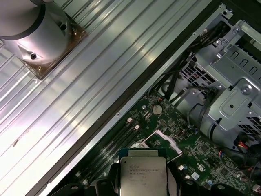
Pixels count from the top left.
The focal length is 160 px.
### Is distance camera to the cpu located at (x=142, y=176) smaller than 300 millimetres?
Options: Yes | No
Yes

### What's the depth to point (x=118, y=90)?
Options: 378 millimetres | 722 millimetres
378 millimetres

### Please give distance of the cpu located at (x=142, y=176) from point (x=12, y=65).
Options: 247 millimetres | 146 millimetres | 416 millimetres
416 millimetres

